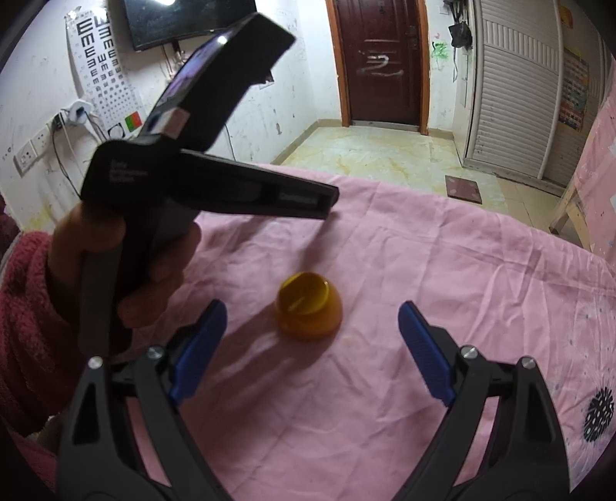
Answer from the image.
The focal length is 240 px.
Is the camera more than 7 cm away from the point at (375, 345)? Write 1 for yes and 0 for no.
1
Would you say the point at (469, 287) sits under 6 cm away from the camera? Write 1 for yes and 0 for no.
0
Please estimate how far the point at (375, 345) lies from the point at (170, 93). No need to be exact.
Approximately 17 cm
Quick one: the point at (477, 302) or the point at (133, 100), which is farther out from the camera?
The point at (133, 100)
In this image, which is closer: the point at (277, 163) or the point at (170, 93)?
The point at (170, 93)
